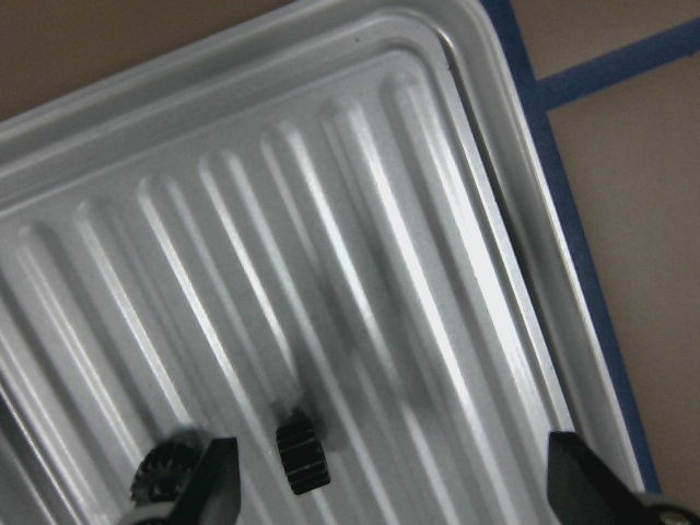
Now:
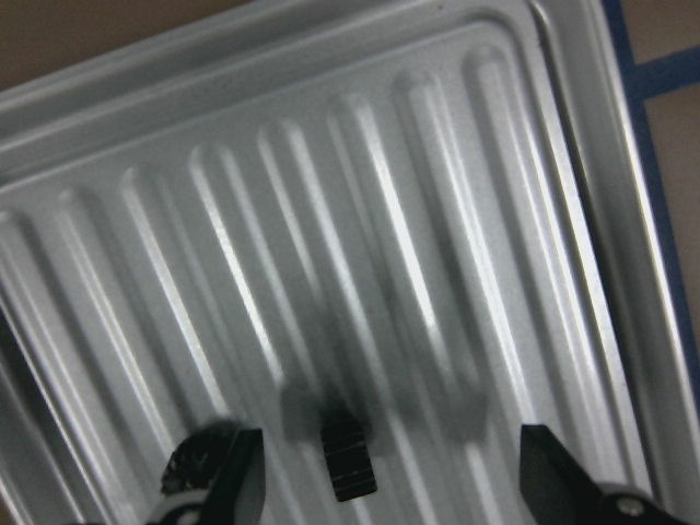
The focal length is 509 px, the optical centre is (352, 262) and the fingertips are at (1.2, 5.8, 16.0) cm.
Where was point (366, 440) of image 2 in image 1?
[319, 436]
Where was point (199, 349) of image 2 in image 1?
[159, 364]
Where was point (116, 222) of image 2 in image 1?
[73, 253]
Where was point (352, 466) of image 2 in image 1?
[305, 461]
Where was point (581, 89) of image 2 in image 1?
[488, 106]
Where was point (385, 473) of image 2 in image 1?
[341, 466]
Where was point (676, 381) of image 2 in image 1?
[595, 362]
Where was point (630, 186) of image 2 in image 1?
[536, 191]
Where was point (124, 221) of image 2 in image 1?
[80, 251]
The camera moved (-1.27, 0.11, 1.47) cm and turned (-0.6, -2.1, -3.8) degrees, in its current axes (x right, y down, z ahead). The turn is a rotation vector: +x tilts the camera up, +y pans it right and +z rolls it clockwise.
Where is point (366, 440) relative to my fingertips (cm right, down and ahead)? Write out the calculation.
Match in image 1: (319, 436)
Lens distortion: small
Without the rotation = (319, 436) rotated by (0.6, 2.1, 3.8) degrees = (327, 428)
Shift in x = 327 - 366 = -39 px
Pixels from centre = 327 - 352 = -25 px
Depth = (focal length · move right - pixels from centre · move ahead) / shift = (509 · (-1.27) - (-25) · 1.47) / (-39) = (-646.43 - (-36.75)) / (-39) = -609.68 / (-39) = 15.6 cm
Right of the camera = (x - centre x) · depth / focal length = (366 - 352) · 15.6 / 509 = 0.4 cm
Down from the camera = (y - centre y) · depth / focal length = (440 - 262) · 15.6 / 509 = 5.5 cm
From the fingertips = (right, down, depth) - fingertips = (0.4, 5.5, 15.6) - (1.2, 5.8, 16.0) = (-0.8, -0.3, -0.4) cm
Between the fingers? yes
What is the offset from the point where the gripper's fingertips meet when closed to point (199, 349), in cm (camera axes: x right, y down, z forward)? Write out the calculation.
Match in image 1: (159, 364)
Lens distortion: small
Without the rotation = (159, 364) rotated by (0.6, 2.1, 3.8) degrees = (174, 345)
Shift in x = 174 - 199 = -25 px
Pixels from centre = 174 - 352 = -178 px
Depth = (focal length · move right - pixels from centre · move ahead) / shift = (509 · (-1.27) - (-178) · 1.47) / (-25) = (-646.43 - (-261.66)) / (-25) = -384.77 / (-25) = 15.4 cm
Right of the camera = (x - centre x) · depth / focal length = (199 - 352) · 15.4 / 509 = -4.6 cm
Down from the camera = (y - centre y) · depth / focal length = (349 - 262) · 15.4 / 509 = 2.6 cm
From the fingertips = (right, down, depth) - fingertips = (-4.6, 2.6, 15.4) - (1.2, 5.8, 16.0) = (-5.8, -3.2, -0.6) cm
Between the fingers? no
